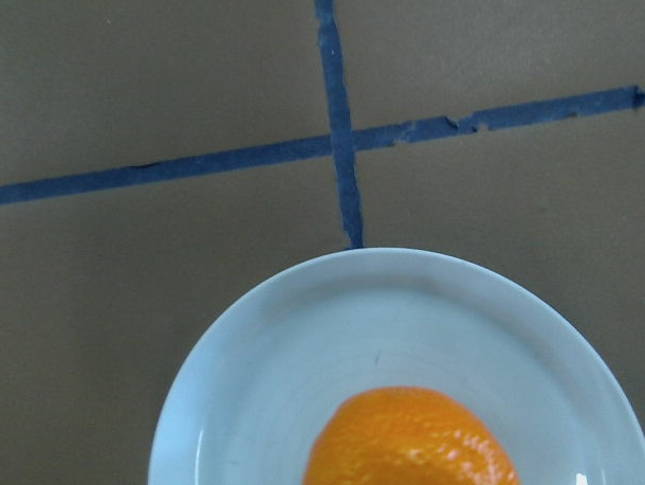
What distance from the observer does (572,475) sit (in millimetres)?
211

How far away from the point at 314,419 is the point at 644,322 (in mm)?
158

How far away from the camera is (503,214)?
0.779ft

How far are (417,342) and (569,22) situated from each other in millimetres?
177

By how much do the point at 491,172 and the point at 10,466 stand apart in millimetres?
303

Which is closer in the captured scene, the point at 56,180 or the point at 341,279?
the point at 341,279

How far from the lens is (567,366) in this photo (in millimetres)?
214

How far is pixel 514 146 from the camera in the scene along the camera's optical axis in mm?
241

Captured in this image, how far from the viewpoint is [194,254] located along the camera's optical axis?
0.27 meters

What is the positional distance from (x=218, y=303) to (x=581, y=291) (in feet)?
0.59

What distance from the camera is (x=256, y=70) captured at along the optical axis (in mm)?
273

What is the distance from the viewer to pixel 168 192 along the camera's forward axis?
0.27m

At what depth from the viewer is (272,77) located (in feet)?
0.89

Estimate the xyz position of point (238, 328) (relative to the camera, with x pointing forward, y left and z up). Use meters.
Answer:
(0.242, 0.042, -0.043)

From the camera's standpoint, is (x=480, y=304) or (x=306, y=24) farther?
(x=306, y=24)

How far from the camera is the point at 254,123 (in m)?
0.27

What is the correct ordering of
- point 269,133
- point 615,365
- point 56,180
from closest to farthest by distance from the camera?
1. point 615,365
2. point 269,133
3. point 56,180

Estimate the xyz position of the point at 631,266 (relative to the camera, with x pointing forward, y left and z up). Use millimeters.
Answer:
(224, -142, -11)

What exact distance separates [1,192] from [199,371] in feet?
0.56

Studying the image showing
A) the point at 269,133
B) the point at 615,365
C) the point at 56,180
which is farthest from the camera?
the point at 56,180

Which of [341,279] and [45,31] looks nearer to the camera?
[341,279]

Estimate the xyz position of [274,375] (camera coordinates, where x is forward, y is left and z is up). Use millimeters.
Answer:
(243, 24, -66)

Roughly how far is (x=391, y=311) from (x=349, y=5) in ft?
0.55
